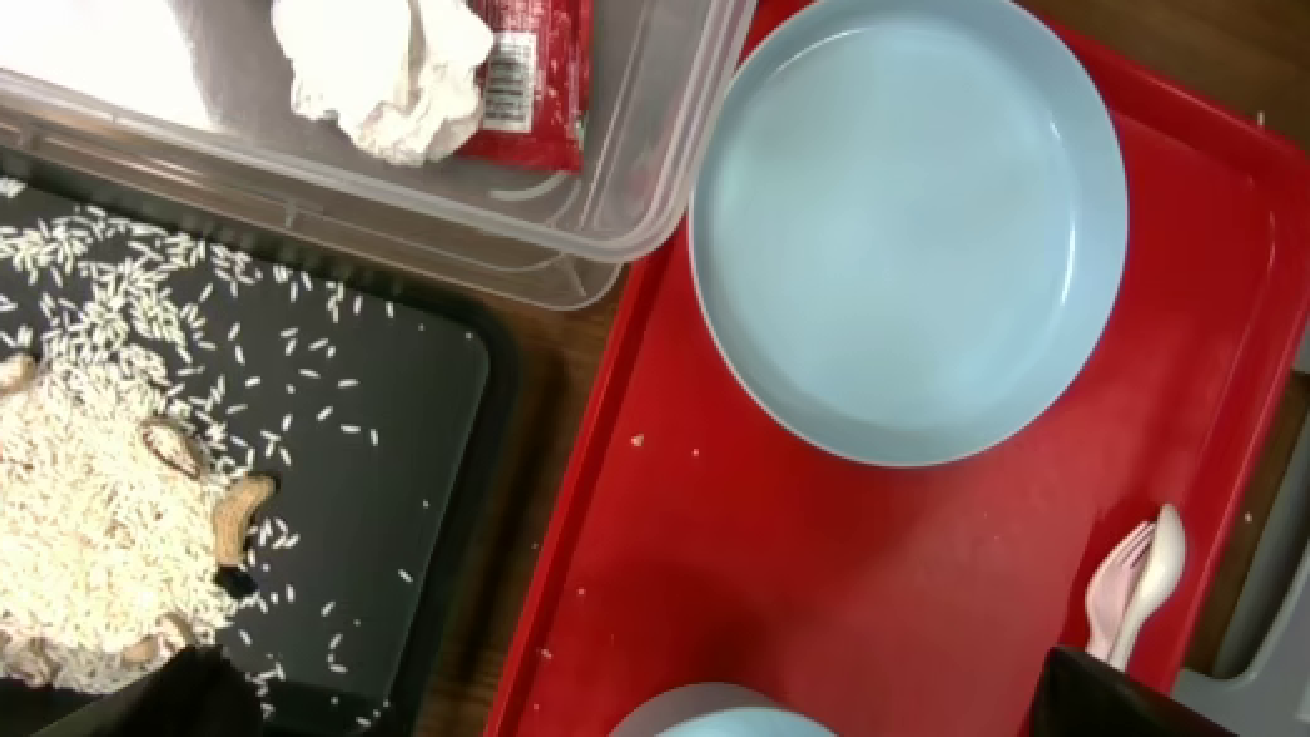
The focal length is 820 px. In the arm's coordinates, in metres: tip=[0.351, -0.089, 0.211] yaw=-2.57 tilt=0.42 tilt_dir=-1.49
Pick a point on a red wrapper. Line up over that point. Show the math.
Red wrapper: at (529, 26)
Spot straight below the gripper: (522, 441)
Error right in the image ≈ 0.001 m
Error up in the image ≈ 0.146 m
Image right, in the arm's axes = (cos(yaw), sin(yaw)) = (cos(-2.57), sin(-2.57)) = (-0.841, -0.541)
Image up, in the arm's axes = (-sin(yaw), cos(yaw)) = (0.541, -0.841)
Move = error right × image right + error up × image up = 0.001 × (-0.841, -0.541) + 0.146 × (0.541, -0.841) = (0.078, -0.123) m
Goal = tip + move = (0.351, -0.089) + (0.078, -0.123) = (0.429, -0.212) m
Length of the move = √(0.078² + (-0.123)²) = 0.146 m
Lined up before moving (within 0.02 m)? 0.146 ≥ 0.02, so no
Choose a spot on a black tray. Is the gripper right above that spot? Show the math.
Black tray: at (384, 510)
Spot straight below the gripper: (522, 441)
Error right in the image ≈ -0.051 m
Error up in the image ≈ -0.024 m
Image right, in the arm's axes = (cos(yaw), sin(yaw)) = (cos(-2.57), sin(-2.57)) = (-0.841, -0.541)
Image up, in the arm's axes = (-sin(yaw), cos(yaw)) = (0.541, -0.841)
Move = error right × image right + error up × image up = -0.051 × (-0.841, -0.541) + (-0.024) × (0.541, -0.841) = (0.030, 0.048) m
Goal = tip + move = (0.351, -0.089) + (0.030, 0.048) = (0.381, -0.041) m
Length of the move = √(0.030² + 0.048²) = 0.057 m
Lined up (within 0.02 m)? 0.057 ≥ 0.02, so no
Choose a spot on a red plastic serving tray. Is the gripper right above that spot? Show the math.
Red plastic serving tray: at (852, 587)
Spot straight below the gripper: (522, 441)
Error right in the image ≈ 0.139 m
Error up in the image ≈ -0.066 m
Image right, in the arm's axes = (cos(yaw), sin(yaw)) = (cos(-2.57), sin(-2.57)) = (-0.841, -0.541)
Image up, in the arm's axes = (-sin(yaw), cos(yaw)) = (0.541, -0.841)
Move = error right × image right + error up × image up = 0.139 × (-0.841, -0.541) + (-0.066) × (0.541, -0.841) = (-0.153, -0.020) m
Goal = tip + move = (0.351, -0.089) + (-0.153, -0.020) = (0.198, -0.109) m
Length of the move = √((-0.153)² + (-0.020)²) = 0.154 m
Lined up (within 0.02 m)? 0.154 ≥ 0.02, so no
